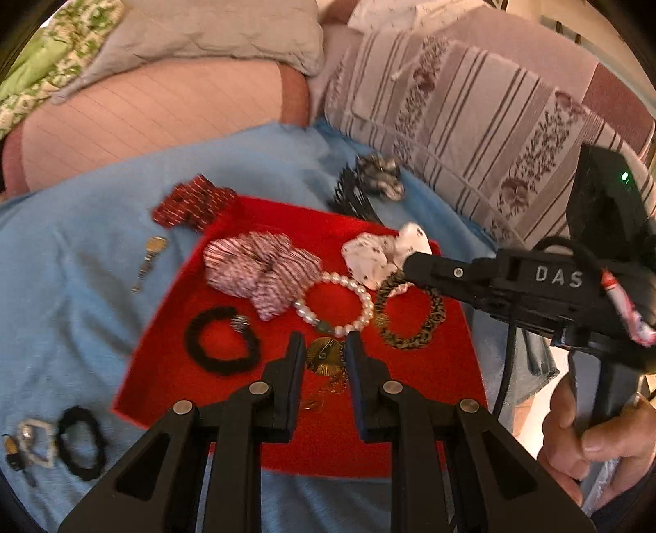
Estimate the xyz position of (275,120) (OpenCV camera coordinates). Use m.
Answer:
(-0.124, -0.374, 0.523)

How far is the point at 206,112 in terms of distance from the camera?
16.28 inches

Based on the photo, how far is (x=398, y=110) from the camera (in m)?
0.434

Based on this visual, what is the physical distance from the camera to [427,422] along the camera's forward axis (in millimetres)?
61

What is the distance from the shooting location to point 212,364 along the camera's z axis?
0.494ft

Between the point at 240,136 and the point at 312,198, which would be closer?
the point at 312,198

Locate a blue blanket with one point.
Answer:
(82, 287)

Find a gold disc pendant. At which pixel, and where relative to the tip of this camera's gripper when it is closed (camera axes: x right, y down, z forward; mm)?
(324, 359), offset (-1, 8, -8)

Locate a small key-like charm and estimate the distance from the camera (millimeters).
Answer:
(150, 258), 209 millimeters

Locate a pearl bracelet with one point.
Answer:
(365, 304)

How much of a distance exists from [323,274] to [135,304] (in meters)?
0.178

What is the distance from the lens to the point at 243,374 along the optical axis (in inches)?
6.14

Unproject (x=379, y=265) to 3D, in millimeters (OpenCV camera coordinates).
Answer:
(47, -7, 223)

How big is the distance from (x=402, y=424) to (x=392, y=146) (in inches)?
21.42

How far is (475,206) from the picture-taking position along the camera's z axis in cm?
38.6

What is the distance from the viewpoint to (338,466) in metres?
0.125

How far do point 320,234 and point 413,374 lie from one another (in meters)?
0.175

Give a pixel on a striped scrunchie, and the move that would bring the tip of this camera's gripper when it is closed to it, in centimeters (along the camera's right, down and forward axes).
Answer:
[263,267], offset (-4.9, -4.0, 6.3)

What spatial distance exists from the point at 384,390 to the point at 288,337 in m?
0.119

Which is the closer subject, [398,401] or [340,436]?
[398,401]

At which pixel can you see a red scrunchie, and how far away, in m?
[193, 203], 0.237 m

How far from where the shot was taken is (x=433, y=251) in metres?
0.270

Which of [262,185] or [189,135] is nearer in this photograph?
[262,185]
